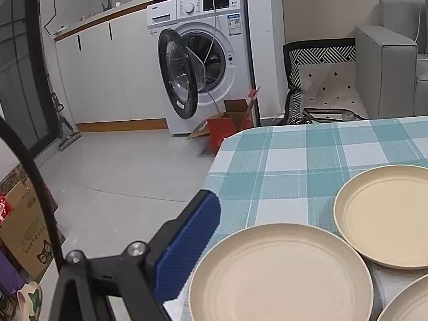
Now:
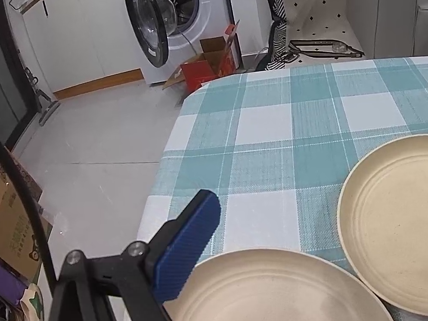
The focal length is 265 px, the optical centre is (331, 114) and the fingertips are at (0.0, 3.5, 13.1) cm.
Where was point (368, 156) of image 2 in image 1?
[356, 177]
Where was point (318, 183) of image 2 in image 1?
[324, 195]
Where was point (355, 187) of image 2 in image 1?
[346, 197]
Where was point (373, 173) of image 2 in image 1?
[360, 189]
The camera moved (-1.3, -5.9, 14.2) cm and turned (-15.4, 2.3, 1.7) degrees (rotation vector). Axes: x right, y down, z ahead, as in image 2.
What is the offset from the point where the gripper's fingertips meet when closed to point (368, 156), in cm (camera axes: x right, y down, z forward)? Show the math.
In image 1: (356, 177)
Lens distortion: small
Corrected for the turn = (356, 177) rotated by (15.4, -2.3, -1.7) degrees = (345, 104)
Disparity in y = 104 - 156 = -52 px
Pixels from centre = 104 - 114 = -10 px
Depth = (focal length · move down - pixels from centre · move ahead) / disparity = (265 · (-5.9) - (-10) · 14.2) / (-52) = (-1563.5 - (-142)) / (-52) = -1421.5 / (-52) = 27.3 cm
Right of the camera = (x - centre x) · depth / focal length = (368 - 331) · 27.3 / 265 = 3.8 cm
Down from the camera = (y - centre y) · depth / focal length = (156 - 114) · 27.3 / 265 = 4.3 cm
From the fingertips = (right, down, depth) - fingertips = (3.8, 4.3, 27.3) - (0.0, 3.5, 13.1) = (3.8, 0.8, 14.2) cm
Between the fingers? no
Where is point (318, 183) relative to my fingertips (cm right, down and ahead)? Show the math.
In image 1: (324, 195)
Lens distortion: small
Corrected for the turn = (324, 195) rotated by (15.4, -2.3, -1.7) degrees = (315, 122)
Disparity in y = 122 - 183 = -61 px
Pixels from centre = 122 - 114 = 8 px
Depth = (focal length · move down - pixels from centre · move ahead) / disparity = (265 · (-5.9) - 8 · 14.2) / (-61) = (-1563.5 - 113.6) / (-61) = -1677.1 / (-61) = 27.5 cm
Right of the camera ≈ -1.3 cm
Down from the camera ≈ 7.3 cm
From the fingertips = (right, down, depth) - fingertips = (-1.3, 7.3, 27.5) - (0.0, 3.5, 13.1) = (-1.3, 3.8, 14.4) cm
Between the fingers? no
